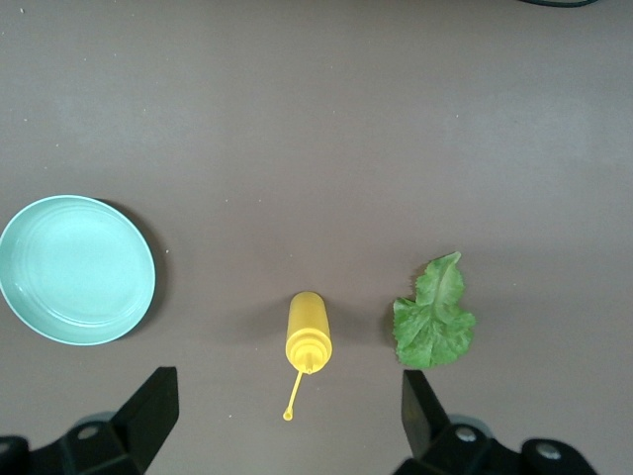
What is the distance between the camera and the yellow squeeze bottle at pixel 308,332? Answer in cm. Digits only.
39.5
Tell me the width of the green lettuce leaf at pixel 434,320 in the real world. Answer in cm. Digits only.
9.1
Calculate the distance from the mint-green plate at pixel 78,270 to the green lettuce leaf at pixel 434,320. Answer in cm. Digits only.
48.6
camera to the mint-green plate at pixel 78,270 distance pls
Answer in cm. Digits only.
50.5
